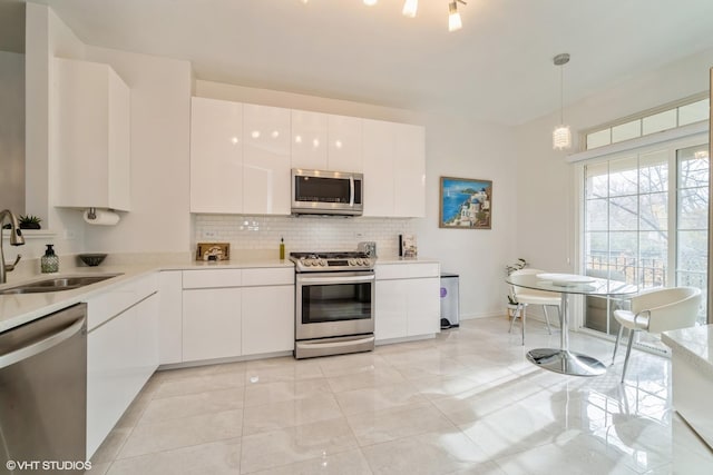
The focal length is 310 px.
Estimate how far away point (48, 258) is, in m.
2.090
